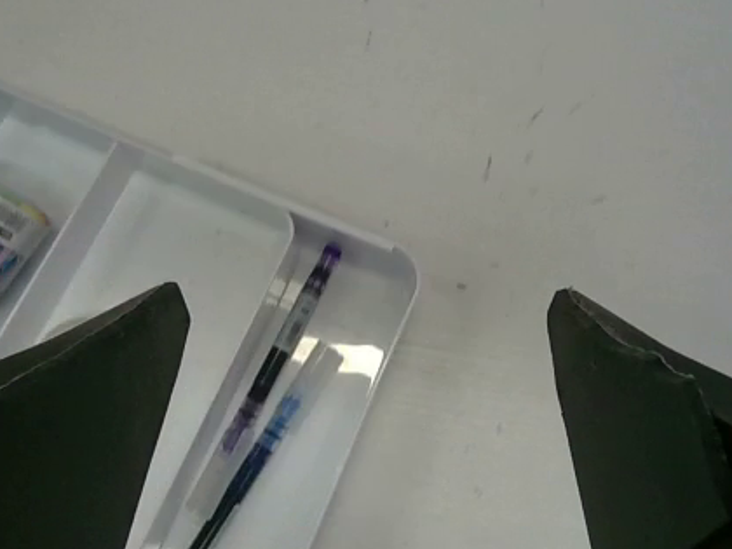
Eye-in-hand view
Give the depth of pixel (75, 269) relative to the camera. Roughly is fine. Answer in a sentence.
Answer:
It's about 354 millimetres away.
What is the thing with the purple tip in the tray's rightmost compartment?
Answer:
It is a pen with a purple tip and a partly clear barrel.
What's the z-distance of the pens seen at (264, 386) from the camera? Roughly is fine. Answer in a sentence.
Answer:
It's roughly 338 millimetres from the lens.
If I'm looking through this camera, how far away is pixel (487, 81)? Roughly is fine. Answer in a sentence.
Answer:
It's 387 millimetres away.
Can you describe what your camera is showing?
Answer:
I see a white divided tray holding a couple of pens and a partly visible item at the left edge, on a pale, scuffed surface, with my two dark gripper fingers at the sides.
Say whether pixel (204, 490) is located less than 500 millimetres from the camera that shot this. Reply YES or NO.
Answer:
YES
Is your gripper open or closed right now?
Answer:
My gripper is open, with a wide gap between its two dark fingers.
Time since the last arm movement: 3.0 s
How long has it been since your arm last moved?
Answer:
3.0 seconds
